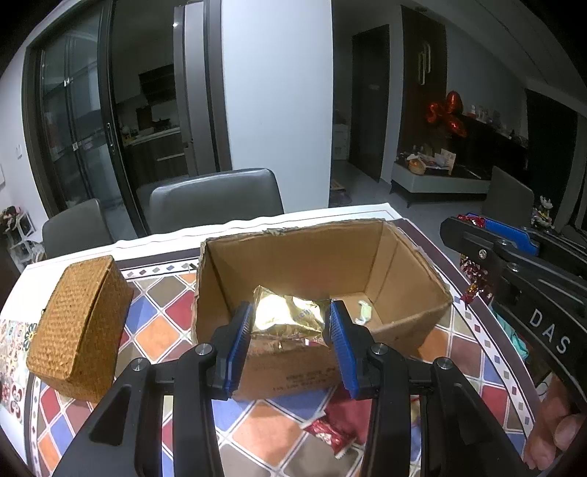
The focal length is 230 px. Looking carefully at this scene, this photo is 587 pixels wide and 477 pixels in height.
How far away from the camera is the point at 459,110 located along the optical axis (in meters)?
1.696

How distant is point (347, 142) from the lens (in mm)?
3142

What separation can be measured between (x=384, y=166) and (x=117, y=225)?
2.797 meters

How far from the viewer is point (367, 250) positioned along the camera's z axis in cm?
30.1

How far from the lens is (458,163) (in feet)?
6.823

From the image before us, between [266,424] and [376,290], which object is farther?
[376,290]

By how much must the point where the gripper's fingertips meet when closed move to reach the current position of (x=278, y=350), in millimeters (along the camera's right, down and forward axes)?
(-8, 35, 13)

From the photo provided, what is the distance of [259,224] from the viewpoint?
54.8cm

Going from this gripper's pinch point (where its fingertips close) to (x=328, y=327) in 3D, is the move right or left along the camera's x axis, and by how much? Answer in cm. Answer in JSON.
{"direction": "right", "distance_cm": 1.9}

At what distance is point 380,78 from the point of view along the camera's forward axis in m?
1.983

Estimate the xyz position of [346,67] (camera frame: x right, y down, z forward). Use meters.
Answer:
(0.826, -2.707, 2.471)

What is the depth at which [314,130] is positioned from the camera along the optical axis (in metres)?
1.159

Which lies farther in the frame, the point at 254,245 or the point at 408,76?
the point at 408,76

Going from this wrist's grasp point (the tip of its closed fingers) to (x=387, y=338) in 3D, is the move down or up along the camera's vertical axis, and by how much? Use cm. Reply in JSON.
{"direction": "down", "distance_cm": 4.0}

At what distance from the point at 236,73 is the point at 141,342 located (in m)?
1.198

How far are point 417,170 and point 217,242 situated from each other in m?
2.202

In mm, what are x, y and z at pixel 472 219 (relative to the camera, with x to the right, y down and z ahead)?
(119, -19, 112)

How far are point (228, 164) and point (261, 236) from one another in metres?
1.081

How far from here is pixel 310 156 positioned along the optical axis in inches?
49.48

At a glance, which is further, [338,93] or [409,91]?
[338,93]

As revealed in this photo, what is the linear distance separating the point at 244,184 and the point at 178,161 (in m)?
2.827

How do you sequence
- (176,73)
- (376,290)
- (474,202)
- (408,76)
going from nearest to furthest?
1. (376,290)
2. (176,73)
3. (408,76)
4. (474,202)

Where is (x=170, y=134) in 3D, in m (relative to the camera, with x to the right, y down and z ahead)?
(-1.654, -1.573, 2.477)

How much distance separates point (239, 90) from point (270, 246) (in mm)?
1080

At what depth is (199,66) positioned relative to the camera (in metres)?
0.881

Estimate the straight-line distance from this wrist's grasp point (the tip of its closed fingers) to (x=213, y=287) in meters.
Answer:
0.147

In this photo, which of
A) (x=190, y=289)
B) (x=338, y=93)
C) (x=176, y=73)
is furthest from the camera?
(x=338, y=93)
